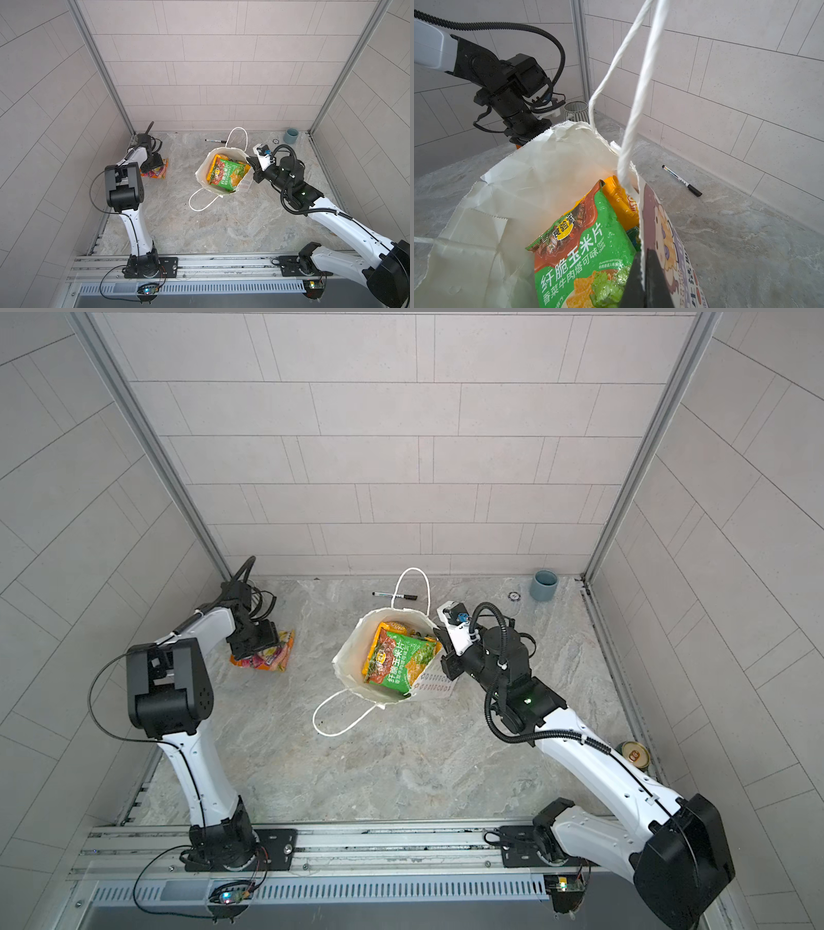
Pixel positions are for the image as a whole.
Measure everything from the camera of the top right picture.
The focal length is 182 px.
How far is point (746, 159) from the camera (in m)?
0.507
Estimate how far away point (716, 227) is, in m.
0.436
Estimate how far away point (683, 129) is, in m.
0.599
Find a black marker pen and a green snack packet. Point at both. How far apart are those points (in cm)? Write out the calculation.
Black marker pen: at (679, 180), depth ≈ 53.9 cm
Green snack packet: at (585, 236), depth ≈ 18.9 cm
Offset across the image ≈ 16.3 cm
Depth offset = 53.9 - 18.9 = 35.0 cm
Straight-line distance = sqrt(offset across the image^2 + depth offset^2) = sqrt(16.3^2 + 35.0^2) = 38.6 cm
